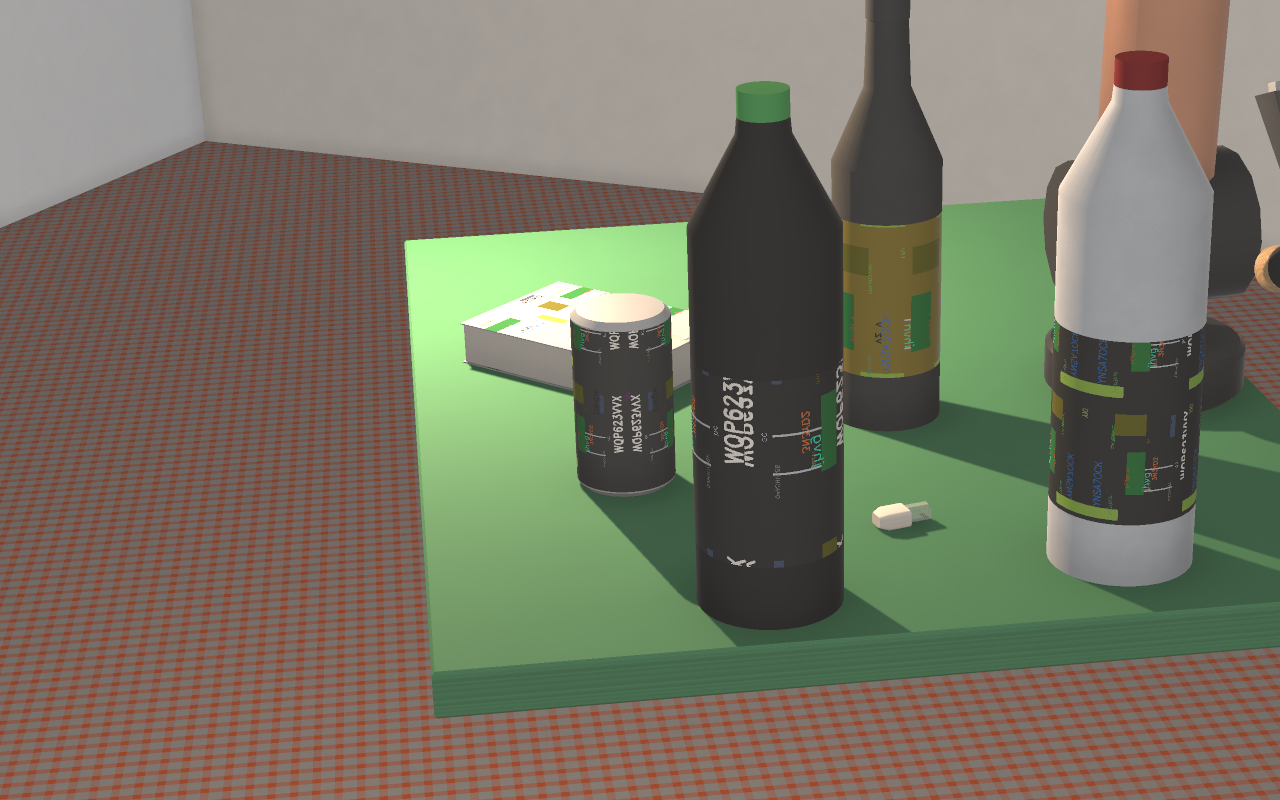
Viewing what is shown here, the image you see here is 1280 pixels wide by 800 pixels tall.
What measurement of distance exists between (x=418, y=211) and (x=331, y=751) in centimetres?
243.1

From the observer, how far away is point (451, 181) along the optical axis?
18.159ft

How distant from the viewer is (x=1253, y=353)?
4.295 meters

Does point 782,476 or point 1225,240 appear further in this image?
point 1225,240

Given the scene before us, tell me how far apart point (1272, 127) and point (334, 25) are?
4.510 metres

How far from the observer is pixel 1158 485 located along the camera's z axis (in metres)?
1.371

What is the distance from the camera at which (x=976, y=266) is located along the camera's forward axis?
196.0cm

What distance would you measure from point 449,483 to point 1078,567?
0.429 metres

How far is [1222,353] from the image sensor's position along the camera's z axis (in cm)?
165.2

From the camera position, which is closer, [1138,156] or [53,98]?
[1138,156]

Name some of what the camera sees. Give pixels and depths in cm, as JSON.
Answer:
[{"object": "bottle", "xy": [767, 378], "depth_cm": 129.9}]

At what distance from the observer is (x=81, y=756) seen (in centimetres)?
306.4

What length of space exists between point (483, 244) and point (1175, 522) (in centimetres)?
84.2

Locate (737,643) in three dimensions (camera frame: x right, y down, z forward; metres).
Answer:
(0.056, 0.140, 1.342)

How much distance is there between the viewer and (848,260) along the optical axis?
159.8 centimetres

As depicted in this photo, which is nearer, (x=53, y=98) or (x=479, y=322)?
(x=479, y=322)

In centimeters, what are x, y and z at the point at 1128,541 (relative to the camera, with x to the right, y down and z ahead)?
(28.9, 8.4, 138.3)

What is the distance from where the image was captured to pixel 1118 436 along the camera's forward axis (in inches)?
53.52
